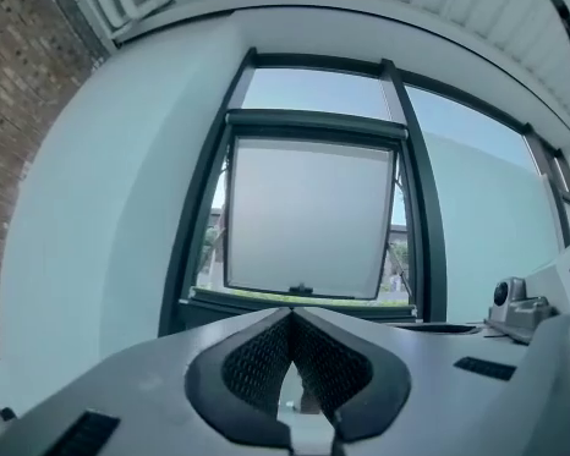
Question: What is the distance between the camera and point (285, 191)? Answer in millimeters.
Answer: I'd say 881 mm.

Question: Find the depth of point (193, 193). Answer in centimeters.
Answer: It's 64.1 cm away.

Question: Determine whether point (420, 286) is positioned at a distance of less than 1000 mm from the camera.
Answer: Yes.

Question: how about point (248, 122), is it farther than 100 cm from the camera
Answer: No.

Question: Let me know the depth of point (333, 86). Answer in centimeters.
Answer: Estimated at 95.3 cm.

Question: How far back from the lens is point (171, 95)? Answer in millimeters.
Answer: Point (171, 95) sits about 460 mm away.

